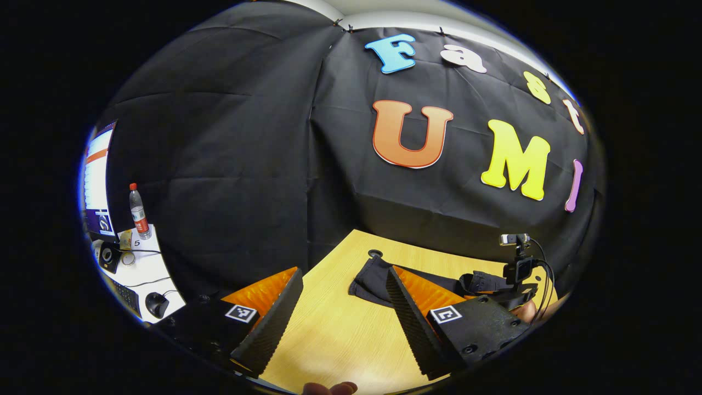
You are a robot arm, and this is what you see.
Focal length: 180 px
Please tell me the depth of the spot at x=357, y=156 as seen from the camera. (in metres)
It's roughly 0.664 m from the lens.
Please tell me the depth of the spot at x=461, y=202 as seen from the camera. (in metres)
It's roughly 0.542 m from the lens.
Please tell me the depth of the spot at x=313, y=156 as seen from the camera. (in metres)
It's roughly 0.705 m from the lens.
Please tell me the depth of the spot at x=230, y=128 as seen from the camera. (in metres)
It's roughly 0.472 m from the lens.
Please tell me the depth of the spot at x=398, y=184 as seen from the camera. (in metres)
It's roughly 0.626 m from the lens.
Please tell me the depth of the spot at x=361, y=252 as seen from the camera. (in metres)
It's roughly 0.554 m from the lens.
